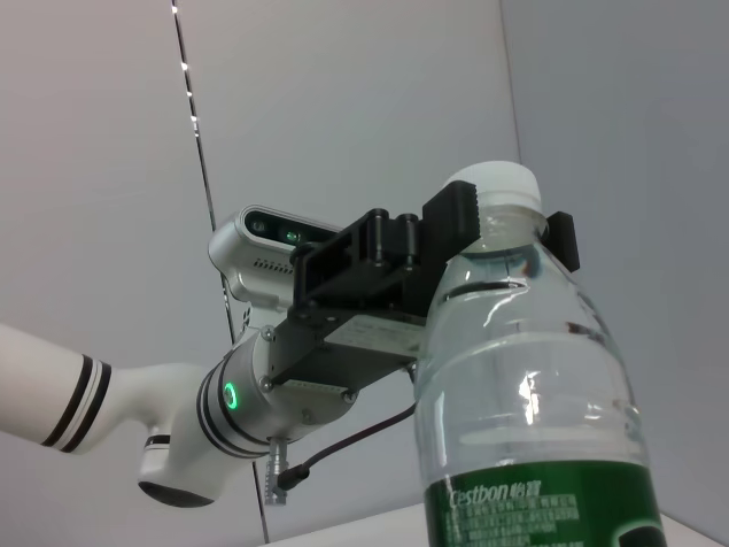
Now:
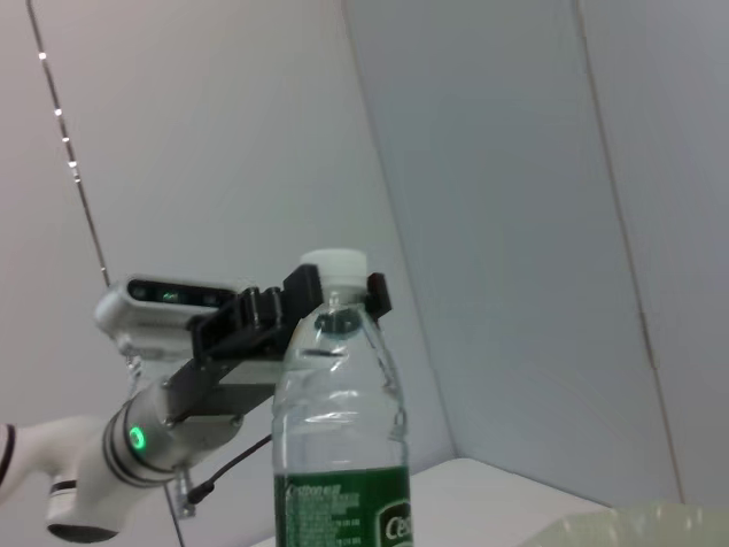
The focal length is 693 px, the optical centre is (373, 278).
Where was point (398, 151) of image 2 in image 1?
[549, 112]
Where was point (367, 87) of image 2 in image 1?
[522, 39]
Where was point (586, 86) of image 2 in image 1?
out of view
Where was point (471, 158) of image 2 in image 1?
[642, 123]
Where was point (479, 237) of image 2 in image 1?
[638, 218]
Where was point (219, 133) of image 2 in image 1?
[353, 78]
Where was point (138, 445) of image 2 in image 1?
[231, 405]
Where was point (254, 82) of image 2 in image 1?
[396, 24]
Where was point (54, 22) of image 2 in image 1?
out of view
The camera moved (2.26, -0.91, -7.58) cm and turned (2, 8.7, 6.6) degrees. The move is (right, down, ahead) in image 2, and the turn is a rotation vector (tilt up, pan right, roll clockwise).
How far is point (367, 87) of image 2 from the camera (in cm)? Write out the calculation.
Same point in image 1: (522, 39)
Lens distortion: small
Without the rotation = (522, 39) rotated by (-2, -8.7, -6.6) degrees = (388, 61)
Parallax in y = 61 - 87 = -26 px
Pixels from centre = 61 - 278 = -217 px
Depth = (focal length · move down - pixels from centre · move ahead) / parallax = (693 · (-0.91) - (-217) · (-7.58)) / (-26) = (-630.63 - 1644.86) / (-26) = -2275.49 / (-26) = 87.5 cm
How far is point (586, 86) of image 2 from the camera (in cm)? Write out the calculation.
Same point in image 1: out of view, so can't triangulate
Depth ≈ 56.8 cm
